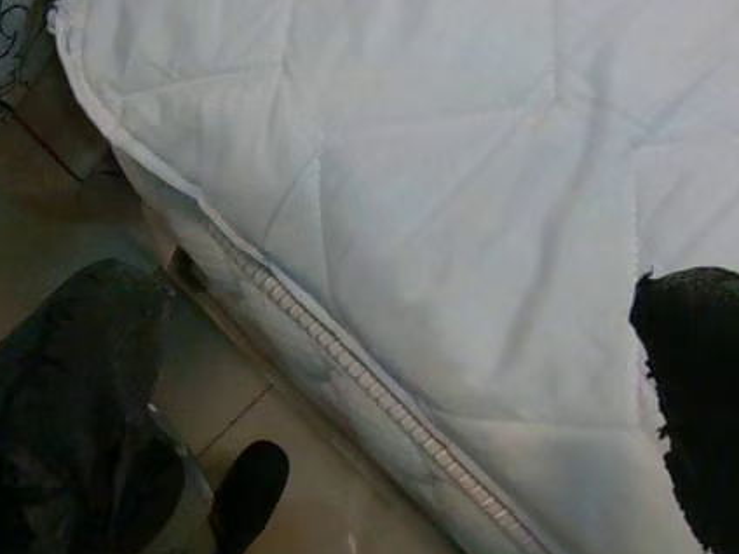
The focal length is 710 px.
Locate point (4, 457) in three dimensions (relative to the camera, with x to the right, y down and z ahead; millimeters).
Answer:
(-32, 16, 61)

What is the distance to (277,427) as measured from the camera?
87.5cm

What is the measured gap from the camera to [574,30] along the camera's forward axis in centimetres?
24.8

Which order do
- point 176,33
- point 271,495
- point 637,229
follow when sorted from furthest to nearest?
point 271,495, point 176,33, point 637,229

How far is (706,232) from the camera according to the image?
8.55 inches

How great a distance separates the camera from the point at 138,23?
309 mm

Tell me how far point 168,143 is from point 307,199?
0.078 meters

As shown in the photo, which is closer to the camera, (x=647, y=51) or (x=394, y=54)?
(x=647, y=51)

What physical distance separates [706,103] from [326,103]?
0.436ft

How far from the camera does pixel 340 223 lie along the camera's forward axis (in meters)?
0.267

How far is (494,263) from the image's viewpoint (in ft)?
0.789

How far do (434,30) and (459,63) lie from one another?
18mm

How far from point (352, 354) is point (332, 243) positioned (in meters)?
0.054

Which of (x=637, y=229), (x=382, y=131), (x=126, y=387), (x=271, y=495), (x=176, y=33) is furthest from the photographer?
(x=271, y=495)

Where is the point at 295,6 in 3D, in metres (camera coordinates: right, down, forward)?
(-0.031, -0.111, 0.284)

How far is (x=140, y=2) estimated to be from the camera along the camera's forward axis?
31.0 cm

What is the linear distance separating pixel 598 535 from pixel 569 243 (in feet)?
0.302

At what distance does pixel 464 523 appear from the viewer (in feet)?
0.992

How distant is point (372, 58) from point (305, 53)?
2.9cm

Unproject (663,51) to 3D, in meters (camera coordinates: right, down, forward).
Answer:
(0.099, -0.076, 0.238)

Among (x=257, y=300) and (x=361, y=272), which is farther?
(x=257, y=300)

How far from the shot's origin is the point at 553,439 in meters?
0.232
